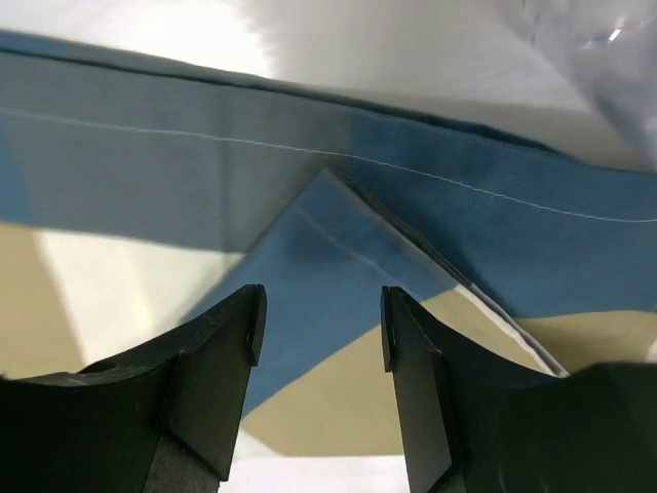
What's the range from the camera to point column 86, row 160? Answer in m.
0.167 meters, roughly.
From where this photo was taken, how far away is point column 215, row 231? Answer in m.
It's 0.186 meters away.
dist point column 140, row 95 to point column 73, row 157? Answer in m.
About 0.043 meters, straight-line.
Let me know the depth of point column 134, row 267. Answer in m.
Maybe 0.197 meters.
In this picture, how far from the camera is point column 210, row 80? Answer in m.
Estimated at 0.149 meters.
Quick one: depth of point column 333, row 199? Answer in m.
About 0.170 meters.
